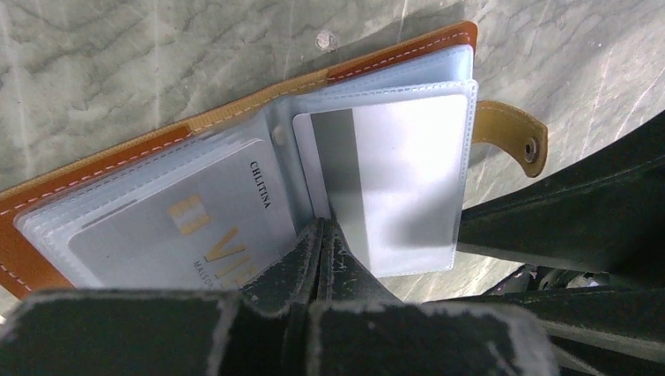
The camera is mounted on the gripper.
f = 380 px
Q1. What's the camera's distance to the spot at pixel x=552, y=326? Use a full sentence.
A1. The estimated depth of the spot at pixel x=552, y=326 from the camera is 4.2 in.

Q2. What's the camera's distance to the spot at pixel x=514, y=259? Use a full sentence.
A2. The estimated depth of the spot at pixel x=514, y=259 from the camera is 6.2 in.

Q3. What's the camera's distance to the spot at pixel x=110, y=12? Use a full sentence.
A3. The estimated depth of the spot at pixel x=110, y=12 from the camera is 3.4 in.

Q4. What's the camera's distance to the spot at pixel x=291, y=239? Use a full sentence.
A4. The estimated depth of the spot at pixel x=291, y=239 from the camera is 5.2 in.

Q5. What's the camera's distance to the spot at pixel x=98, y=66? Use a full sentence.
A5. The estimated depth of the spot at pixel x=98, y=66 from the camera is 3.5 in.

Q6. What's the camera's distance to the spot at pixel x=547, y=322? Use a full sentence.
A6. The estimated depth of the spot at pixel x=547, y=322 from the camera is 4.2 in.

